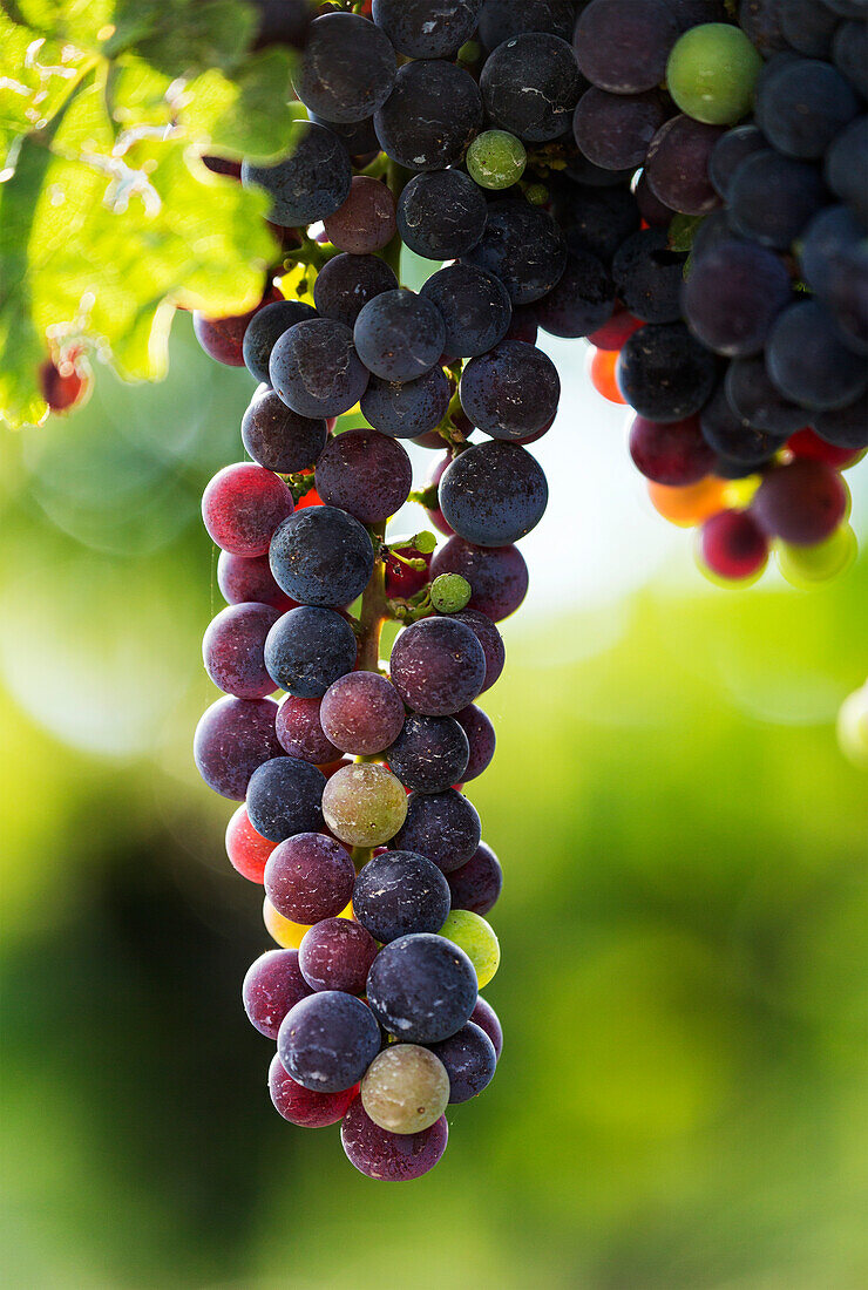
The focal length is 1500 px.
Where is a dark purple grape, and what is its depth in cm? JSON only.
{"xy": [736, 297], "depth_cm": 17.9}
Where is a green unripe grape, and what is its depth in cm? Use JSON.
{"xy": [713, 73], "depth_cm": 18.5}
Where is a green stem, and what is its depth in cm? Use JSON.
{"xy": [373, 610], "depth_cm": 23.0}
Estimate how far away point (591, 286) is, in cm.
22.1
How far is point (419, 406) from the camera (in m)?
0.212
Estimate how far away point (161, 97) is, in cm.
18.7
